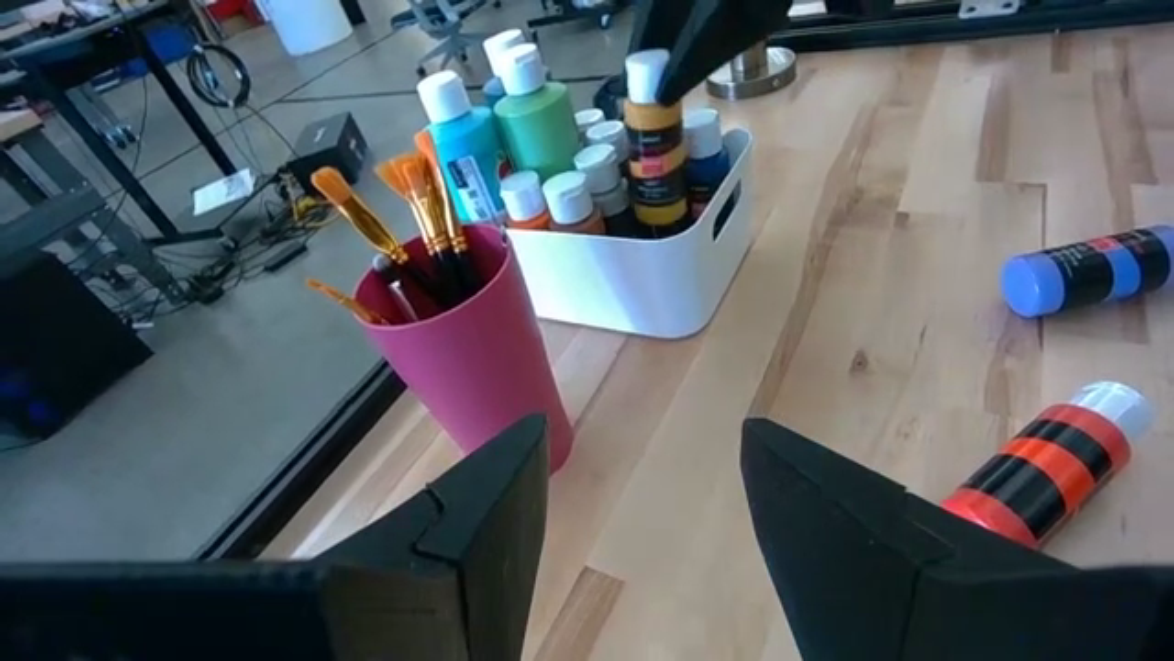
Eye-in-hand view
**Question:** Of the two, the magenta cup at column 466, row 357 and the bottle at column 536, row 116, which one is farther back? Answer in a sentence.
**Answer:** Of the magenta cup at column 466, row 357 and the bottle at column 536, row 116, the more remote from the camera is the bottle.

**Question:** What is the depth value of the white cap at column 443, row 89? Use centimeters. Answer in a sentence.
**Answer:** Looking through the camera, the white cap at column 443, row 89 is about 34.1 centimeters away.

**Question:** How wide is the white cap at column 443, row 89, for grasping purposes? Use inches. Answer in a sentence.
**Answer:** In reality, the white cap at column 443, row 89 is 1.1 inches wide.

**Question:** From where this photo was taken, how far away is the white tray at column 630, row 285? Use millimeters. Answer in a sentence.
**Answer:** Measured from the camera, the white tray at column 630, row 285 is 336 millimeters away.

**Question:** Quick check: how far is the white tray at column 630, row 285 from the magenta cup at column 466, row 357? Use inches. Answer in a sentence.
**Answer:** The distance of the white tray at column 630, row 285 from the magenta cup at column 466, row 357 is about 4.6 inches.

